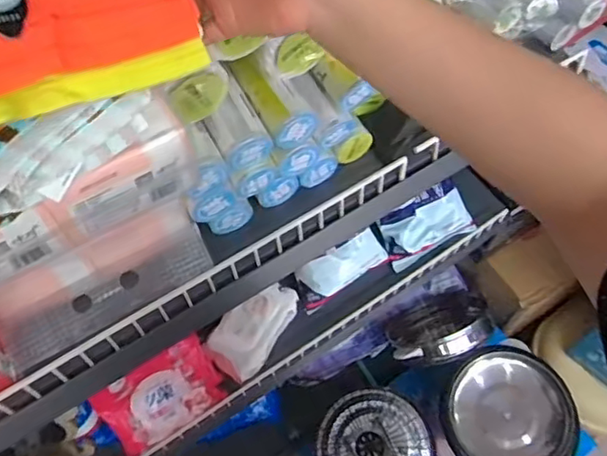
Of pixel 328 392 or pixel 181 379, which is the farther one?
pixel 328 392

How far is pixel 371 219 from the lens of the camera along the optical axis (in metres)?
0.989

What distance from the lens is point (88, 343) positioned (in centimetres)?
58.3

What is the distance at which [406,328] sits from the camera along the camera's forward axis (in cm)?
130.5

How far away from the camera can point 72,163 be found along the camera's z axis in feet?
1.212

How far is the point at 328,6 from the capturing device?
14.05 inches

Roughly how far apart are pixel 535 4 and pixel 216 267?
20.12 inches

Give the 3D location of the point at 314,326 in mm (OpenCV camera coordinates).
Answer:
(21, 190, 1153)

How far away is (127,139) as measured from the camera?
1.280 ft

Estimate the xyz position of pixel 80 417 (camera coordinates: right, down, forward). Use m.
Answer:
(-0.309, 0.261, 0.830)

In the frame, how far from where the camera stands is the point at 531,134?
340 millimetres

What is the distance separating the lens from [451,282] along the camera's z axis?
134.4cm

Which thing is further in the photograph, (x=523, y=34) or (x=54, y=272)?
(x=523, y=34)

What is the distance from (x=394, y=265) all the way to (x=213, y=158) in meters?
0.539

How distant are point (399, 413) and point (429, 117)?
0.849 m

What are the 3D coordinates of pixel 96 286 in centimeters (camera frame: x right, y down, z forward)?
(-20.5, 5.7, 58.8)

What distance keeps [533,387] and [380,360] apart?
354 millimetres

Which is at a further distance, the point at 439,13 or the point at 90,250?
the point at 90,250

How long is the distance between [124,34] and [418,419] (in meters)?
0.954

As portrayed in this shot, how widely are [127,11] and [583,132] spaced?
10.65 inches

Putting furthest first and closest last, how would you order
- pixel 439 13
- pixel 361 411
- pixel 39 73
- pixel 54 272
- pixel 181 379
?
pixel 361 411
pixel 181 379
pixel 54 272
pixel 439 13
pixel 39 73

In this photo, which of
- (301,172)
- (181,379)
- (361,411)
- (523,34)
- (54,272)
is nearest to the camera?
(54,272)

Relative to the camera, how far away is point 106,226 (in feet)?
1.484
